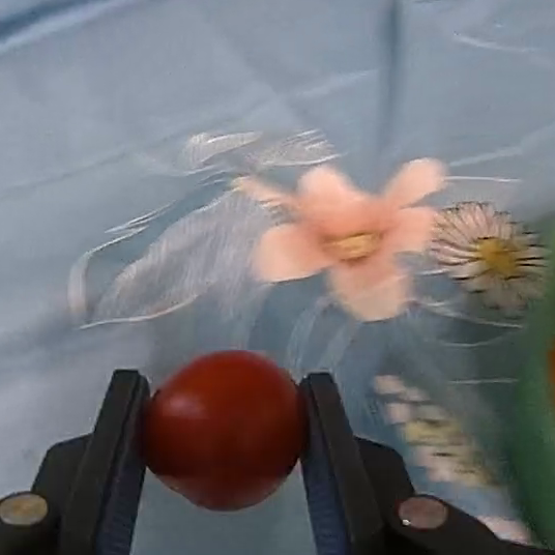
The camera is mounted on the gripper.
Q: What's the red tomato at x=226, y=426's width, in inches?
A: Approx. 1.1 in
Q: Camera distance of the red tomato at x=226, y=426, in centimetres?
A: Approx. 10.3 cm
